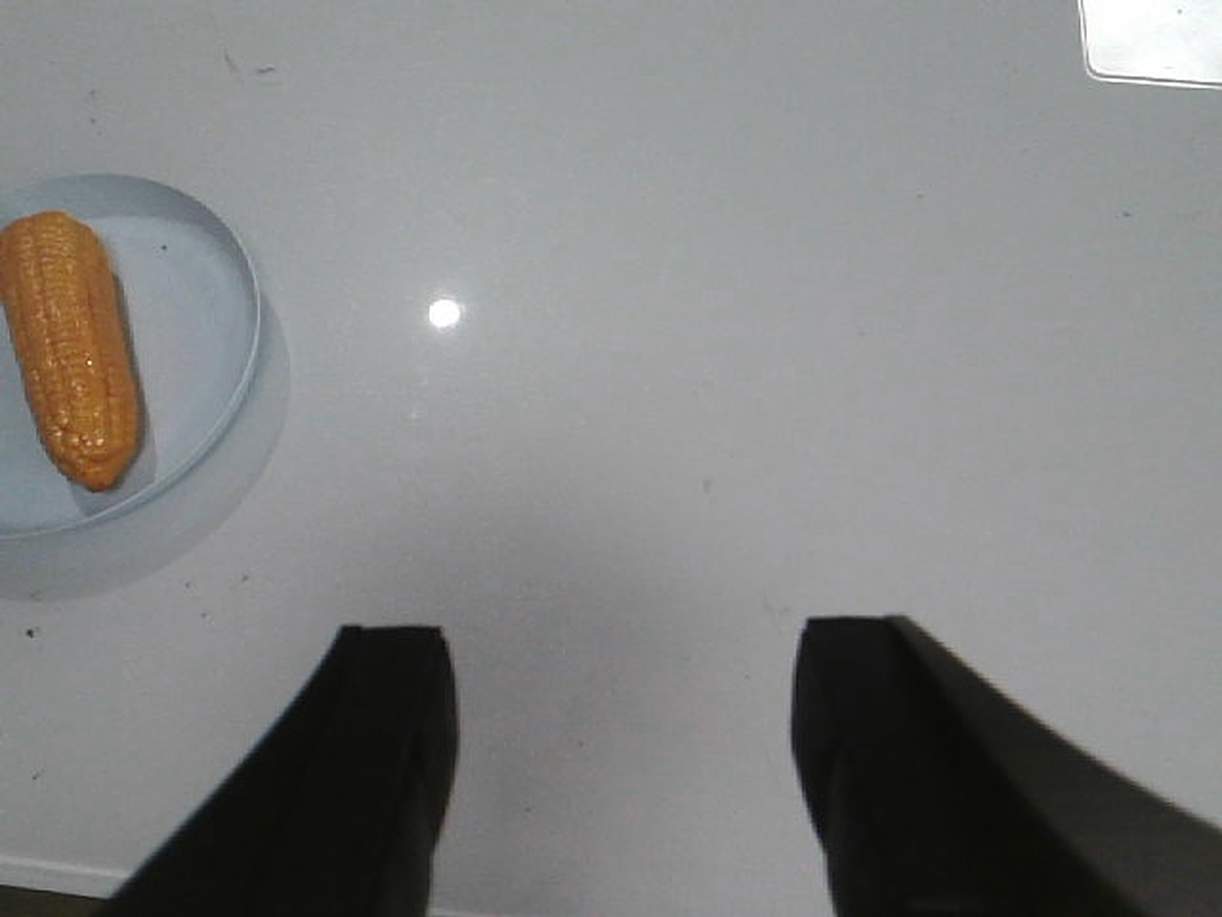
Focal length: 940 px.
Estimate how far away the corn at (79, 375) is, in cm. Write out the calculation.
Actual size ≈ 12.9 cm
Edge pixels: (39, 215), (107, 488)
Size in pixels = sqrt((107 - 39)^2 + (488 - 215)^2) = 281 px
Distance from the camera = focal length * actual size / size in pixels = 940 * 12.9 / 281 = 43.2 cm
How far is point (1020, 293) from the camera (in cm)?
44.3
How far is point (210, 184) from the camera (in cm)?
48.0
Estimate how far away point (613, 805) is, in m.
0.36
